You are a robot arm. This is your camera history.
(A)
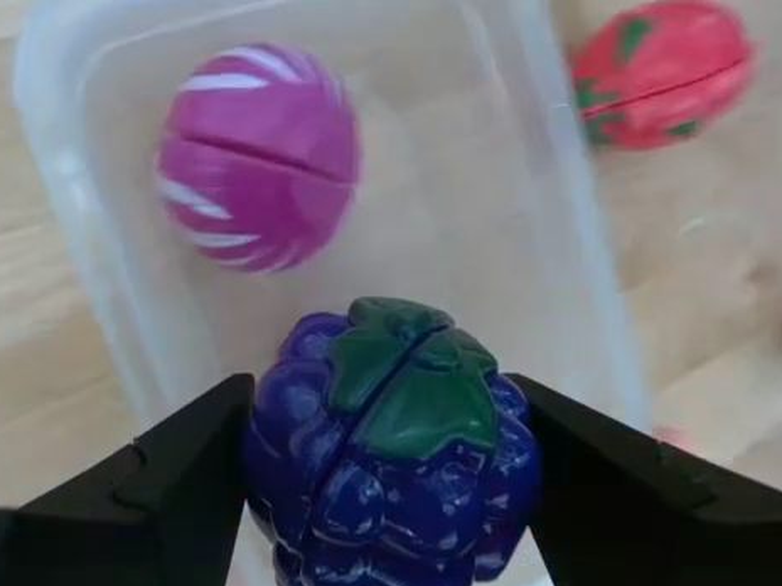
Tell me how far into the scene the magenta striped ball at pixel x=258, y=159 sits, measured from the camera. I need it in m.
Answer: Roughly 0.119 m.
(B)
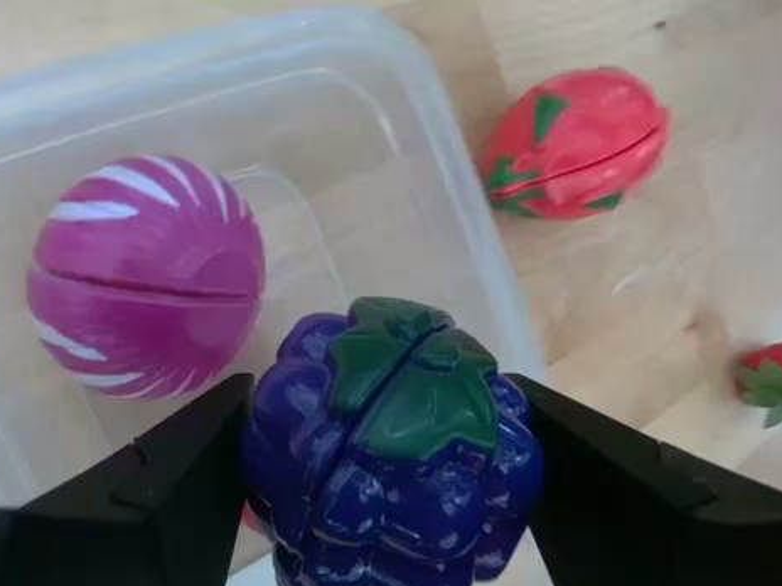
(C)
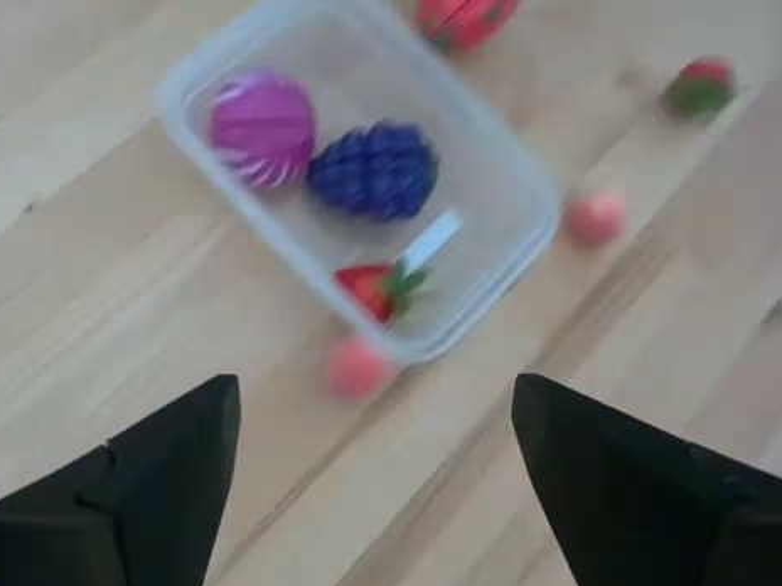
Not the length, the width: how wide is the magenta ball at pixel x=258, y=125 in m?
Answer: Around 0.050 m across.
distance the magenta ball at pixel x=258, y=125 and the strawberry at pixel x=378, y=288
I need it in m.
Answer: Straight line: 0.092 m.
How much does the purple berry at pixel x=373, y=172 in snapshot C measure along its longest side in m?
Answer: Estimated 0.063 m.
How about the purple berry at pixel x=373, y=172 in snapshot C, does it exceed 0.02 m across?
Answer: yes
